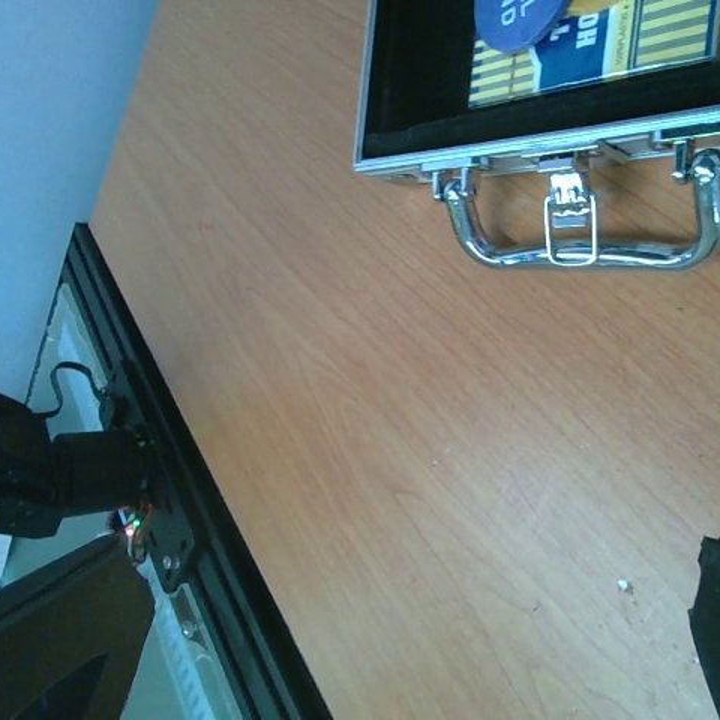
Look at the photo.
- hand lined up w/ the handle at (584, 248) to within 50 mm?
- No
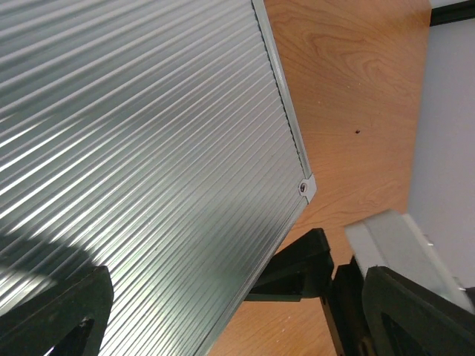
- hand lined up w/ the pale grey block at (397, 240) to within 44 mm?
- No
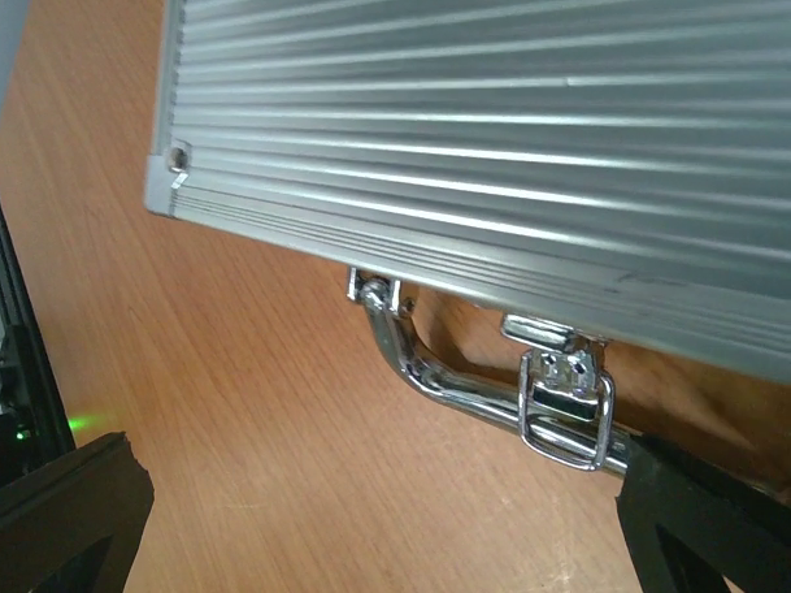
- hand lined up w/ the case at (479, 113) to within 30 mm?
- No
